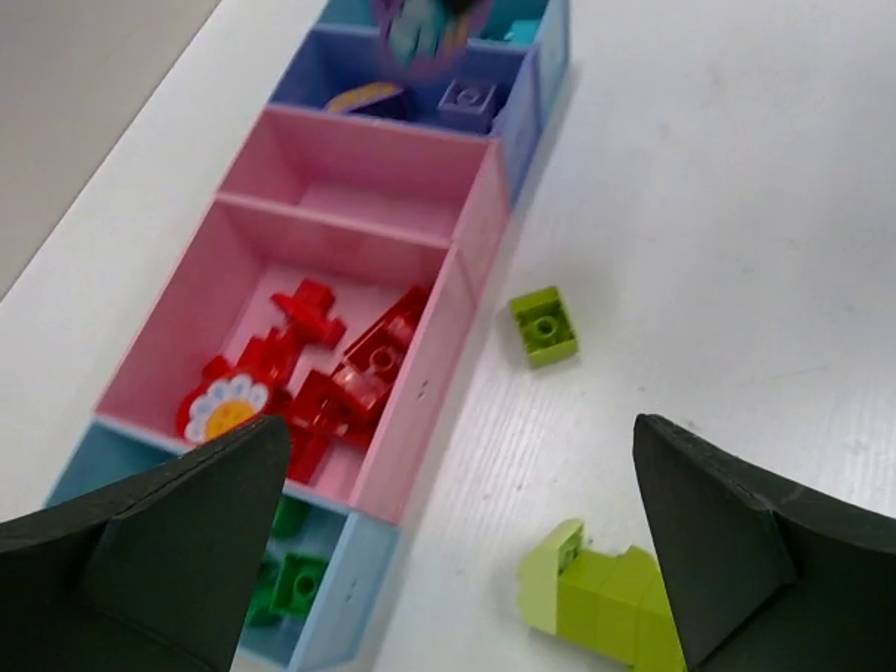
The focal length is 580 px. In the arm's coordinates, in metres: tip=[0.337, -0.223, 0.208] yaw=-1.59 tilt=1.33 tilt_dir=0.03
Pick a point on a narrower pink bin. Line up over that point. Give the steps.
Narrower pink bin: pixel (450, 189)
Spot straight below the gripper: (531, 536)
Error right in the picture ≈ -0.042 m
Error up in the picture ≈ 0.225 m
Picture right, in the arm's axes = (cos(yaw), sin(yaw)) = (cos(-1.59), sin(-1.59)) = (-0.019, -1.000)
Picture up, in the arm's axes = (-sin(yaw), cos(yaw)) = (1.000, -0.019)
Move = error right × picture right + error up × picture up = -0.042 × (-0.019, -1.000) + 0.225 × (1.000, -0.019) = (0.226, 0.038) m
New position = tip + move = (0.337, -0.223) + (0.226, 0.038) = (0.563, -0.185) m
Distance to move = √(0.226² + 0.038²) = 0.229 m
Already lined up (within 0.02 m)? 0.229 ≥ 0.02, so no
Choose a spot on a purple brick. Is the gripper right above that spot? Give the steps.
Purple brick: pixel (469, 103)
Spot straight below the gripper: (531, 536)
Error right in the picture ≈ -0.024 m
Error up in the picture ≈ 0.273 m
Picture right, in the arm's axes = (cos(yaw), sin(yaw)) = (cos(-1.59), sin(-1.59)) = (-0.019, -1.000)
Picture up, in the arm's axes = (-sin(yaw), cos(yaw)) = (1.000, -0.019)
Move = error right × picture right + error up × picture up = -0.024 × (-0.019, -1.000) + 0.273 × (1.000, -0.019) = (0.273, 0.019) m
New position = tip + move = (0.337, -0.223) + (0.273, 0.019) = (0.610, -0.204) m
Distance to move = √(0.273² + 0.019²) = 0.274 m
Lined up (within 0.02 m)? 0.274 ≥ 0.02, so no
